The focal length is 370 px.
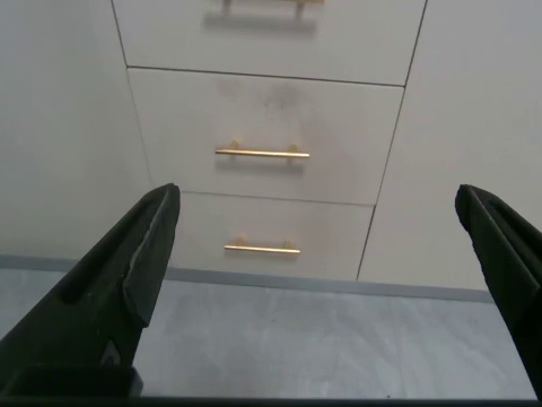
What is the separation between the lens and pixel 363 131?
0.558 meters

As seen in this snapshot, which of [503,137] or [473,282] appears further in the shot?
[473,282]

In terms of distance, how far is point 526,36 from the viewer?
447mm

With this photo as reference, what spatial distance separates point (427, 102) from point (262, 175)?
0.282 meters

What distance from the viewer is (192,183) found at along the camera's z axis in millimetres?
662

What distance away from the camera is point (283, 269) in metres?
0.783

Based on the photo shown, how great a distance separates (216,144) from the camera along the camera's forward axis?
0.605m

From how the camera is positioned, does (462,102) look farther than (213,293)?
No

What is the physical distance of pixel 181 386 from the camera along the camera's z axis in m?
0.726

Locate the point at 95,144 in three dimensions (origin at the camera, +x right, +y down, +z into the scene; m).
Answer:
(-0.289, -0.098, 0.630)

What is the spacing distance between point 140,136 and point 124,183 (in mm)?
115

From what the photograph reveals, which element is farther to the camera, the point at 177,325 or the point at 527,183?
the point at 177,325

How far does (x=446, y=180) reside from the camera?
1.957 ft

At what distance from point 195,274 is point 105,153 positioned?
1.260ft

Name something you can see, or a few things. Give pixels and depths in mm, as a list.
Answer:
- drawers (261, 119): 567 mm

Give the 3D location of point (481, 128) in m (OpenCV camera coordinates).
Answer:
(0.313, -0.112, 0.532)

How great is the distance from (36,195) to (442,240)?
77.5 centimetres

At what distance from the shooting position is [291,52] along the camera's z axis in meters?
0.498
